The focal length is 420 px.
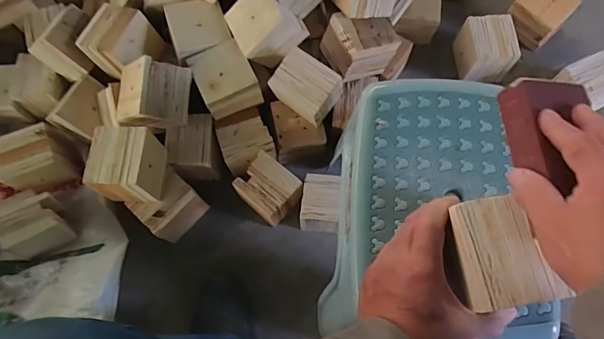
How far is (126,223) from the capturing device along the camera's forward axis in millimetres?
770

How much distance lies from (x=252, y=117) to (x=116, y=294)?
378 mm

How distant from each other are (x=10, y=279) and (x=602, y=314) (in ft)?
2.885

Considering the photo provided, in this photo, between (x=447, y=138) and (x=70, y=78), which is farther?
(x=70, y=78)

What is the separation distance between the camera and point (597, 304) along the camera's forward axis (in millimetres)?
269

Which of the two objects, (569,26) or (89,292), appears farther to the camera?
(569,26)

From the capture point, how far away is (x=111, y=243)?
768 mm

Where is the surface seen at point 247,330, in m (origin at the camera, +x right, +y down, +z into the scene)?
(-0.090, 0.270, 0.706)

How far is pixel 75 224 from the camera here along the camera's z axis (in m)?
0.805

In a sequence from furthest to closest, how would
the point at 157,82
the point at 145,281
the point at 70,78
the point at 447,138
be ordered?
1. the point at 70,78
2. the point at 145,281
3. the point at 157,82
4. the point at 447,138

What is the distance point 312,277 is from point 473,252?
421 mm

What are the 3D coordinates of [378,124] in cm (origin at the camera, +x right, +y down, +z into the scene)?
(9.0, -5.4, 49.8)

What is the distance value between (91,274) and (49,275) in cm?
8.8

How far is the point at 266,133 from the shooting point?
2.424 ft

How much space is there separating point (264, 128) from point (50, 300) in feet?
1.466

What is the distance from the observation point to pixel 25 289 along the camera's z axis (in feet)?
2.540

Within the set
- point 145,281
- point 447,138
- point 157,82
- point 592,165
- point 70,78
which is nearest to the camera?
point 592,165

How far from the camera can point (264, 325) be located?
72.7 cm

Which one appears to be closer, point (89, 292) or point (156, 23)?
point (89, 292)

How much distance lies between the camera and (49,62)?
2.694ft

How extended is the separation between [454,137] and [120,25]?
59.0 centimetres

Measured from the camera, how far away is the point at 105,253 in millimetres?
736

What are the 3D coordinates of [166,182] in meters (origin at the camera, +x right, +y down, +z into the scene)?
(-0.232, 0.023, 0.723)
